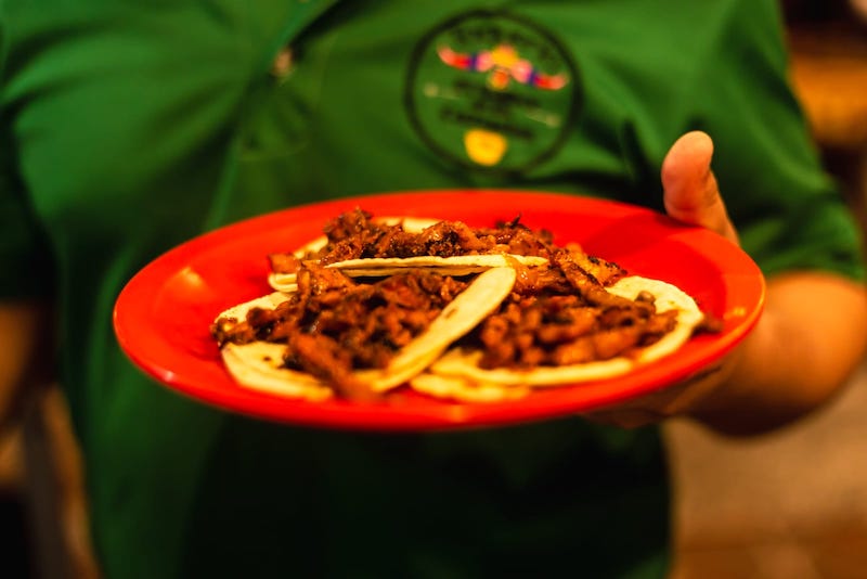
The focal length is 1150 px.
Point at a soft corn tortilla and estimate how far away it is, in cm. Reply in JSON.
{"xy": [400, 368], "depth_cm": 39.7}
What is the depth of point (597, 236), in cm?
48.2
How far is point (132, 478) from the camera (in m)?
0.57
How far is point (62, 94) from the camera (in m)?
0.54
